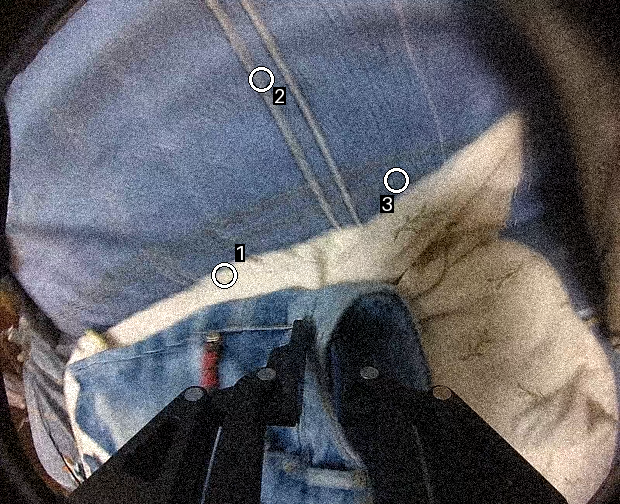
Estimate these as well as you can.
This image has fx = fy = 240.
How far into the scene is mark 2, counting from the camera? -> 93 millimeters.
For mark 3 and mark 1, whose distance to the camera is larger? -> Mark 1.
